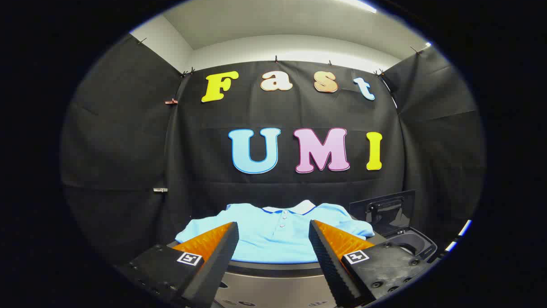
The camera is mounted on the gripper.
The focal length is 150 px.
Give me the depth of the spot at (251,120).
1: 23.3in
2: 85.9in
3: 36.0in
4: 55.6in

3

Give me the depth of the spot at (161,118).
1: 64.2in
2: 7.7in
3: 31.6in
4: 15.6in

3

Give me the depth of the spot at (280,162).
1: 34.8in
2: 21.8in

1

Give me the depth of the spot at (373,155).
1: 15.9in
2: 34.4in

2

